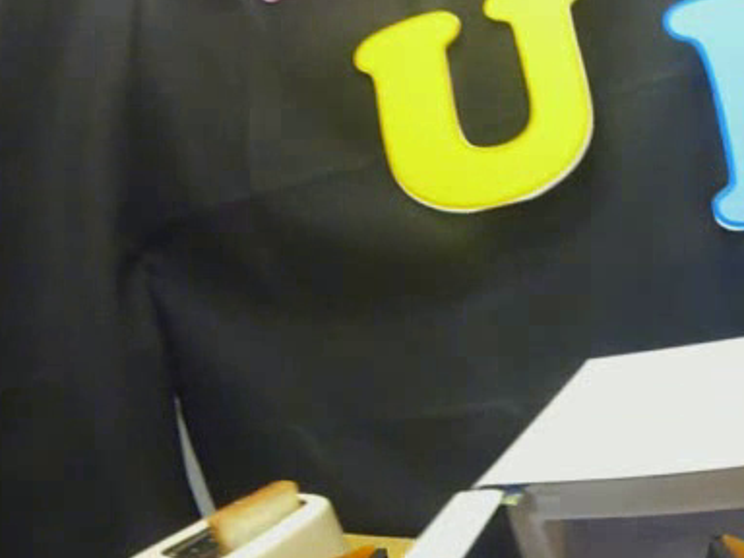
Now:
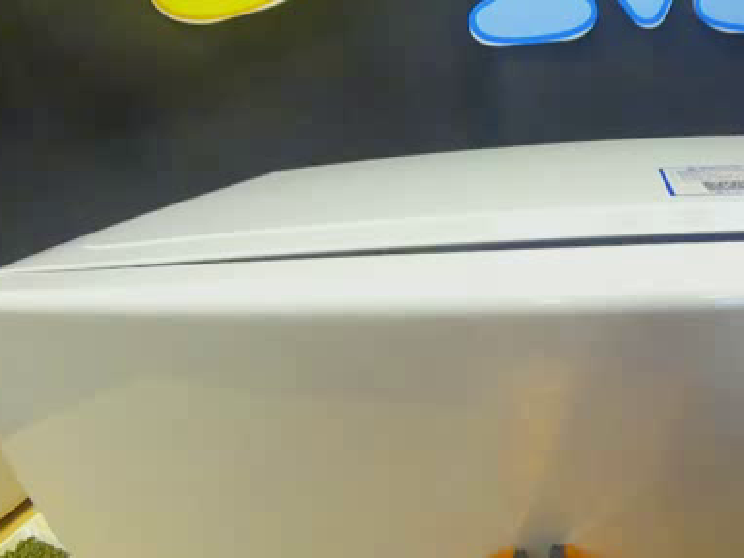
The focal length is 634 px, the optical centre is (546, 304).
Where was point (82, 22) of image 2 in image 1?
[324, 202]
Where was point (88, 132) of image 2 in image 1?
[353, 307]
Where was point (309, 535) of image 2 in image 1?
out of view
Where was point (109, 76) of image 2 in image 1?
[369, 256]
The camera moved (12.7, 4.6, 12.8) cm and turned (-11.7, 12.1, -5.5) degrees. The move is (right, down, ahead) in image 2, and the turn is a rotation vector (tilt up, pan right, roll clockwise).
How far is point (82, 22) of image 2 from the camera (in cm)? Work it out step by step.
Same point in image 1: (324, 202)
Lens distortion: too large to triangulate
Depth by eye ≈ 51.1 cm
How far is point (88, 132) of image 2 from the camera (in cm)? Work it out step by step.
Same point in image 1: (353, 307)
Lens distortion: too large to triangulate
Depth by eye ≈ 54.7 cm
